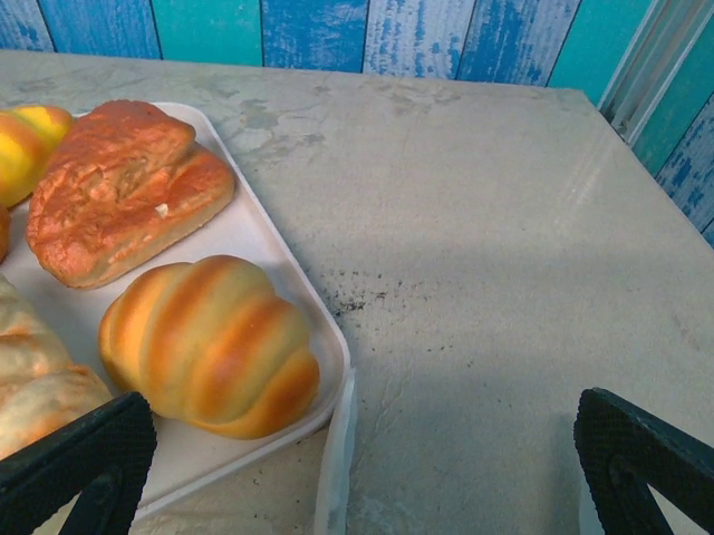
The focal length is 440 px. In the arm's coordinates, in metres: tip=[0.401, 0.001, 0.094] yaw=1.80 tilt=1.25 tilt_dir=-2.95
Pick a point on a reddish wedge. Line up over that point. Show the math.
Reddish wedge: pixel (123, 190)
Where the gripper would land: (340, 519)
Error right in the picture ≈ -0.118 m
Error up in the picture ≈ 0.138 m
Picture right, in the arm's axes = (cos(yaw), sin(yaw)) = (cos(1.80), sin(1.80)) = (-0.227, 0.974)
Picture up, in the arm's axes = (-sin(yaw), cos(yaw)) = (-0.974, -0.227)
Move = error right * picture right + error up * picture up = -0.118 * (-0.227, 0.974) + 0.138 * (-0.974, -0.227) = (-0.108, -0.146) m
Target = tip + move = (0.401, 0.001) + (-0.108, -0.146) = (0.293, -0.145) m
Distance to move = sqrt((-0.108)^2 + (-0.146)^2) = 0.182 m
Lined up to begin with (within 0.02 m)? 0.182 >= 0.02, so no
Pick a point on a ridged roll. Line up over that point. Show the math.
Ridged roll: pixel (212, 346)
Where the gripper would land: (340, 519)
Error right in the picture ≈ -0.049 m
Error up in the picture ≈ 0.042 m
Picture right, in the arm's axes = (cos(yaw), sin(yaw)) = (cos(1.80), sin(1.80)) = (-0.227, 0.974)
Picture up, in the arm's axes = (-sin(yaw), cos(yaw)) = (-0.974, -0.227)
Move = error right * picture right + error up * picture up = -0.049 * (-0.227, 0.974) + 0.042 * (-0.974, -0.227) = (-0.030, -0.057) m
Target = tip + move = (0.401, 0.001) + (-0.030, -0.057) = (0.371, -0.056) m
Distance to move = sqrt((-0.030)^2 + (-0.057)^2) = 0.064 m
Lined up to begin with (within 0.02 m)? 0.064 >= 0.02, so no
